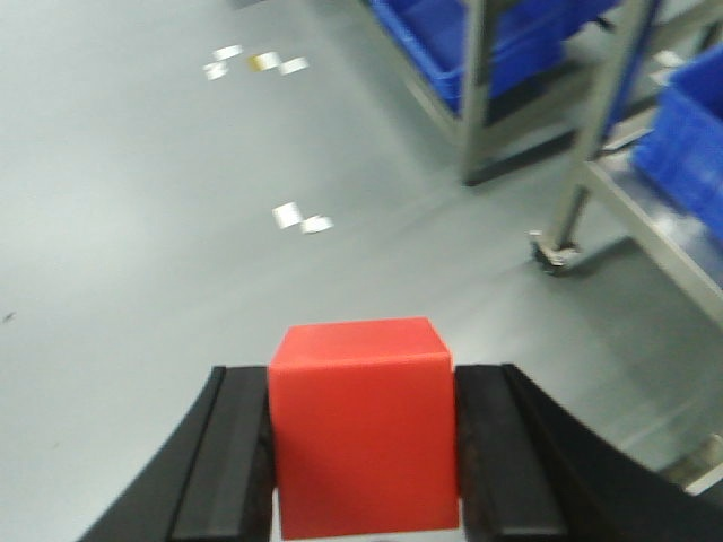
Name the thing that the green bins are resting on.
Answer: The bins are blue, not green, and they rest on metal racks.
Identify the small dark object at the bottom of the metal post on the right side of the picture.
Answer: It is a caster wheel on the metal rack.
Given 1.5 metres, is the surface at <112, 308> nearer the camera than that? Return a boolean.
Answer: true
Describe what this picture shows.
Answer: A gripper with dark fingers holds a red block above a smooth grey floor, with a few small pale pieces on the floor and blue bins on metal racks nearby.
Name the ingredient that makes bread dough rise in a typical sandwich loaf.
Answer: Yeast
